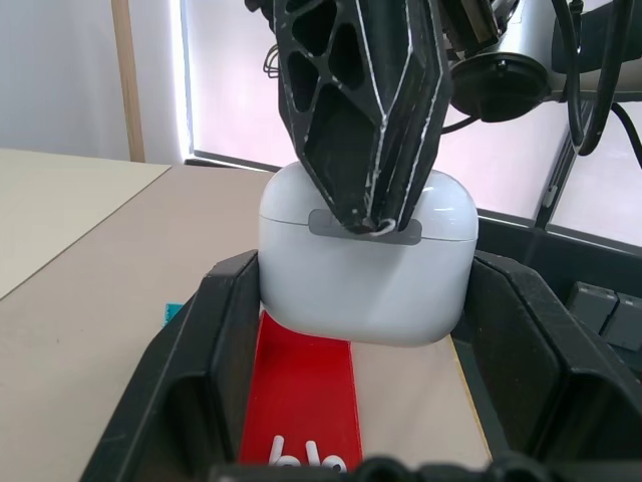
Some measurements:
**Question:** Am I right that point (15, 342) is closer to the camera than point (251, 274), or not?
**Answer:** No.

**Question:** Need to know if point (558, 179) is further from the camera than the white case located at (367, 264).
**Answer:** Yes.

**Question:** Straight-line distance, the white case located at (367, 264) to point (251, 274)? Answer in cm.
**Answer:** 2.7 centimeters.

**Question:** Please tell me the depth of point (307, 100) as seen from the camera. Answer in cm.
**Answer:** 7.4 centimeters.

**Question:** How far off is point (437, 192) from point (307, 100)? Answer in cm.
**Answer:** 3.3 centimeters.

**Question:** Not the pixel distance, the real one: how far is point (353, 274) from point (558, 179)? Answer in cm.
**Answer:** 119.7 centimeters.

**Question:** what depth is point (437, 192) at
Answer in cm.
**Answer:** 8.3 centimeters.

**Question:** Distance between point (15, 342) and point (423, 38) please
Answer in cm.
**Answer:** 37.6 centimeters.

